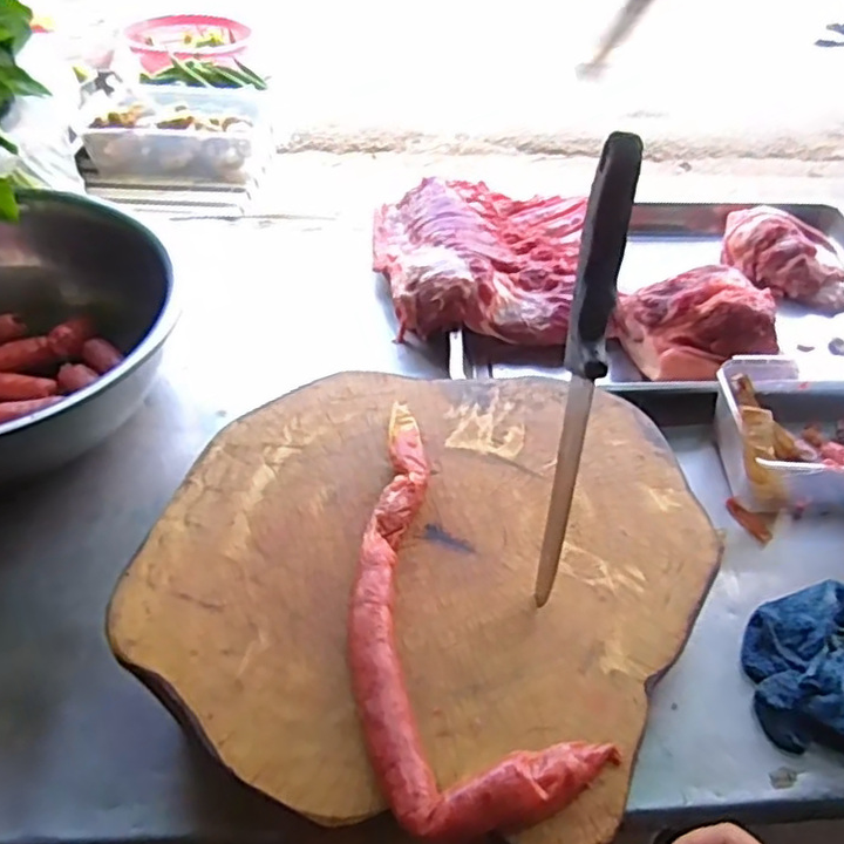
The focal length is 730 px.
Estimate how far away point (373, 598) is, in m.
0.492
